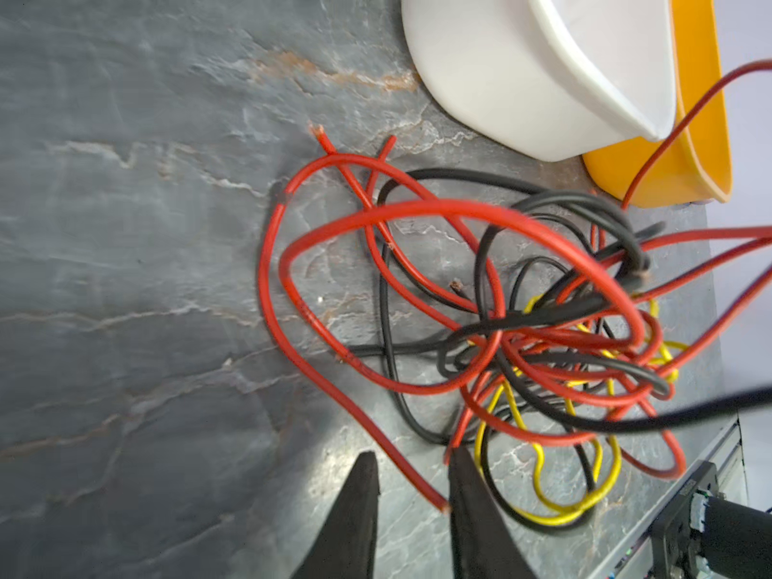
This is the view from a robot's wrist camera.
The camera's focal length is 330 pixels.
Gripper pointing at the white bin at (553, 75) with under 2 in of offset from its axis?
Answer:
no
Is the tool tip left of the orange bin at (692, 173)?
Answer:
yes
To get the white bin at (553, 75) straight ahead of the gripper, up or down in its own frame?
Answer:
up
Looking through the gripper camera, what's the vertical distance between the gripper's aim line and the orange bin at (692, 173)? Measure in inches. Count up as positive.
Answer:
+2.1
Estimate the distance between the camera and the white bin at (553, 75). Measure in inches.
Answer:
4.7
